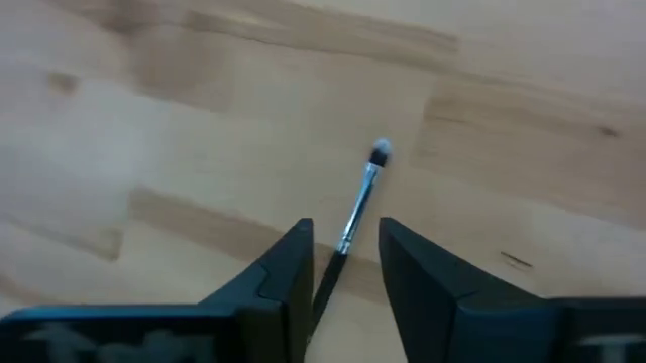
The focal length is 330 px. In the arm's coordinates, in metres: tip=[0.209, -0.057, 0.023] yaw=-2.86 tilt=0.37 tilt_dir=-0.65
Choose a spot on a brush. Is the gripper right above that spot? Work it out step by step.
Brush: pixel (360, 202)
Going straight down, the gripper lands at: (363, 216)
Gap right in the picture: about -0.001 m
Gap up in the picture: about 0.007 m
Picture right, in the arm's axes = (cos(yaw), sin(yaw)) = (cos(-2.86), sin(-2.86)) = (-0.961, -0.278)
Picture up, in the arm's axes = (-sin(yaw), cos(yaw)) = (0.278, -0.961)
Move = gap right * picture right + gap up * picture up = -0.001 * (-0.961, -0.278) + 0.007 * (0.278, -0.961) = (0.003, -0.006) m
Target = tip + move = (0.209, -0.057) + (0.003, -0.006) = (0.212, -0.063) m
Length of the move = sqrt(0.003^2 + (-0.006)^2) = 0.007 m
Lined up (within 0.02 m)? 0.007 < 0.02, so yes
